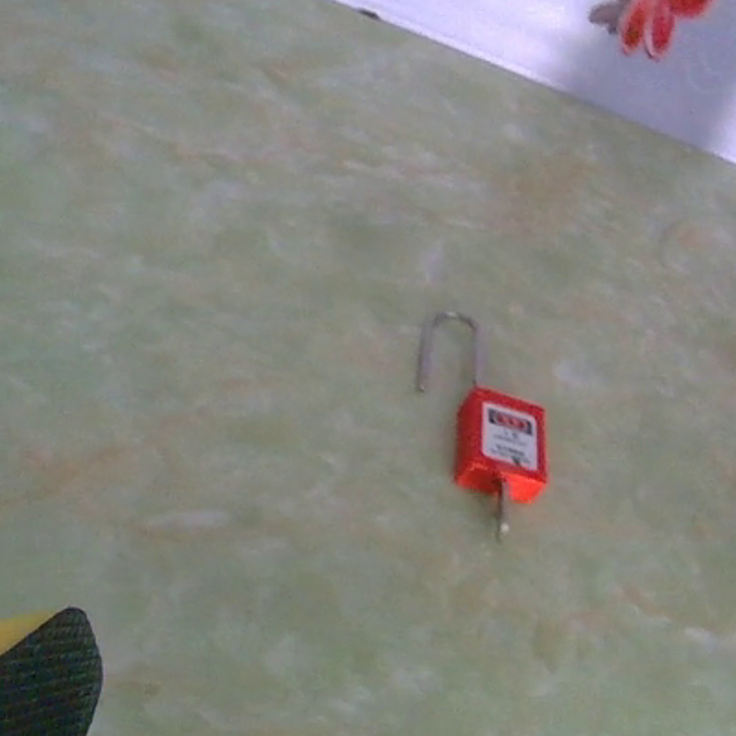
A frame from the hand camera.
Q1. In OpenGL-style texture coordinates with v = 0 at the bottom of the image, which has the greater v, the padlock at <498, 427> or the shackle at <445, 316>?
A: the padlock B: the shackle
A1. B

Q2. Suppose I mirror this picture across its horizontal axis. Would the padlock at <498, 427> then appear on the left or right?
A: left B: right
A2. B

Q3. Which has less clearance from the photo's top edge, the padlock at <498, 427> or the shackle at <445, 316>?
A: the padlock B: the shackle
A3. B

